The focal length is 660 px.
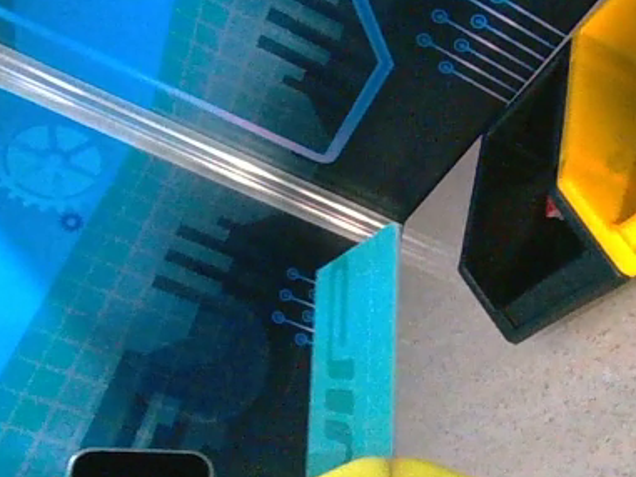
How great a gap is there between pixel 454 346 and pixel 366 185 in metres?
0.395

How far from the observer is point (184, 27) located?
827 millimetres

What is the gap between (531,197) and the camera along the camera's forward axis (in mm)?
511

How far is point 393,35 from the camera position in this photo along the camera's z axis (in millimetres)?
747

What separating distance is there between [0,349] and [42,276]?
10.1cm

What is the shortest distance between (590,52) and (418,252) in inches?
18.30

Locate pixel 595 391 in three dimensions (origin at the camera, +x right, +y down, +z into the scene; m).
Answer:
(0.171, 0.094, 0.386)

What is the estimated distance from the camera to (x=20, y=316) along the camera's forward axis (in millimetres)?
798

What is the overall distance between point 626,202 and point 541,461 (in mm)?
175

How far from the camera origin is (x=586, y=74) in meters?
0.408

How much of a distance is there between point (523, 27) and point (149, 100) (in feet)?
1.717

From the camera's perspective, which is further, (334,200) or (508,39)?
(334,200)

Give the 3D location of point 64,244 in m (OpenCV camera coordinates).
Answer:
(-0.317, 0.008, 0.858)

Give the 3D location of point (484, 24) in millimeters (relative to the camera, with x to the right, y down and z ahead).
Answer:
(181, -233, 699)

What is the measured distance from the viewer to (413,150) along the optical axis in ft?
2.891

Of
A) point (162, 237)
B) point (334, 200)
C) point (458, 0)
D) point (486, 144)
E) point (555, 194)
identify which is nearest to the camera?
point (555, 194)

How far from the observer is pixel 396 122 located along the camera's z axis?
84.9cm

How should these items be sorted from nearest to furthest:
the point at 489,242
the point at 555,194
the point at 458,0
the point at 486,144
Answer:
the point at 555,194
the point at 489,242
the point at 486,144
the point at 458,0

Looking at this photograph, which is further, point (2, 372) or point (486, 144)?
point (2, 372)

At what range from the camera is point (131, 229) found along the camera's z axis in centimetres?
89.8

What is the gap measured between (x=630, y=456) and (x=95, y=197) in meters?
0.754

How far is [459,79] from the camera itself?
0.764 metres

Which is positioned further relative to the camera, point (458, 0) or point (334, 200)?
point (334, 200)
